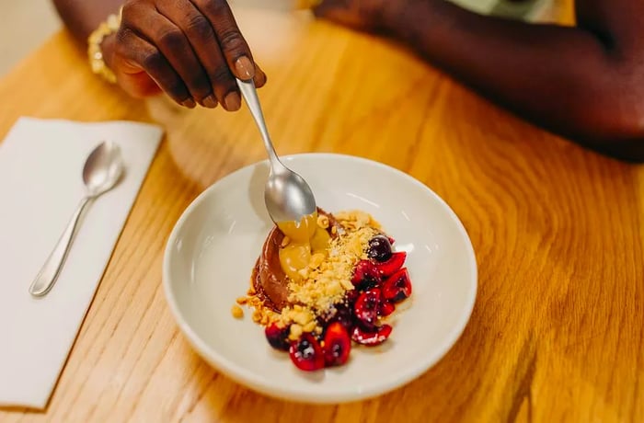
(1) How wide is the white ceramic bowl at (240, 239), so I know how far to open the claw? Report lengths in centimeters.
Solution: 21.2 centimeters.
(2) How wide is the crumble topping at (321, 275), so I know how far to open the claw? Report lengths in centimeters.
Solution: 5.4 centimeters.
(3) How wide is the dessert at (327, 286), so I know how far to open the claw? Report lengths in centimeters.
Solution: 10.4 centimeters.
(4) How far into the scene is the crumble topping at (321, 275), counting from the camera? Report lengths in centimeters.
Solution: 56.6 centimeters.
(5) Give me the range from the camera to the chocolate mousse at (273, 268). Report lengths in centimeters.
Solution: 58.3 centimeters.
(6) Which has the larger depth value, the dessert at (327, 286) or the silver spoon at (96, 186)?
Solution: The silver spoon.
